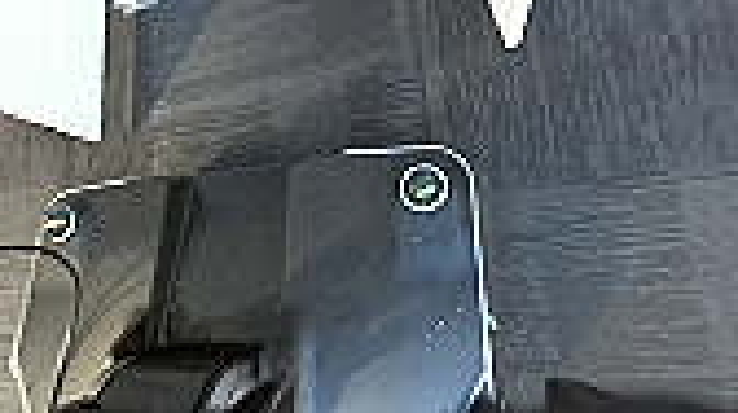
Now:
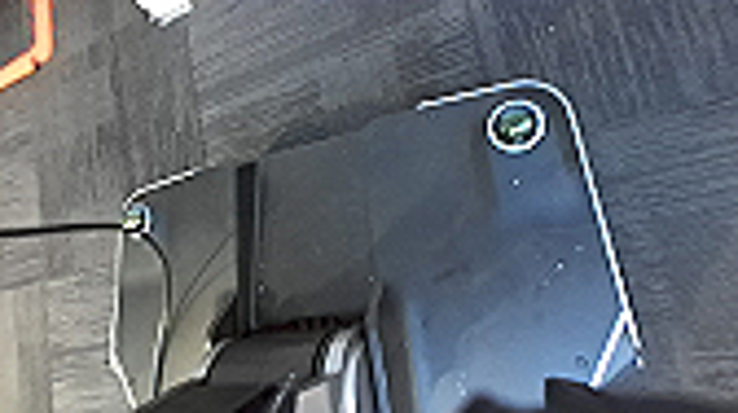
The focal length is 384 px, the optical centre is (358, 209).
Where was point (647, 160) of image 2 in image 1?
[552, 222]
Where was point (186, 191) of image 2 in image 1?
[115, 198]
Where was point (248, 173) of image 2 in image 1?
[181, 189]
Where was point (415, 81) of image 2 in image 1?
[362, 115]
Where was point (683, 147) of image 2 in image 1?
[582, 214]
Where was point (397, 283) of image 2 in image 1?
[299, 321]
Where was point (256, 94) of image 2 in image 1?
[210, 101]
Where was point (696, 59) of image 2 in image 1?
[603, 138]
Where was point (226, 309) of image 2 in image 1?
[134, 326]
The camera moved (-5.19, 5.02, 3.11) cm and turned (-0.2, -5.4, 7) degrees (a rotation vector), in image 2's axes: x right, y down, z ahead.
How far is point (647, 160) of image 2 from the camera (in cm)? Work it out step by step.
Same point in image 1: (552, 222)
Lens distortion: small
With the camera's turn undone = (552, 222) rotated by (0.2, 5.4, -7) degrees = (600, 194)
Parallax in x = 600 - 647 = -47 px
Pixels from centre = 600 - 358 = 242 px
Depth = (focal length * move right - pixels from centre * move ahead) / parallax = (384 * (-5.19) - 242 * 3.11) / (-47) = (-1992.96 - 752.62) / (-47) = -2745.58 / (-47) = 58.4 cm
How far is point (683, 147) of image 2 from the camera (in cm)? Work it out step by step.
Same point in image 1: (582, 214)
Lens distortion: small
With the camera's turn undone = (582, 214) rotated by (0.2, 5.4, -7) degrees = (632, 182)
Parallax in x = 632 - 683 = -51 px
Pixels from centre = 632 - 358 = 274 px
Depth = (focal length * move right - pixels from centre * move ahead) / parallax = (384 * (-5.19) - 274 * 3.11) / (-51) = (-1992.96 - 852.14) / (-51) = -2845.1 / (-51) = 55.8 cm
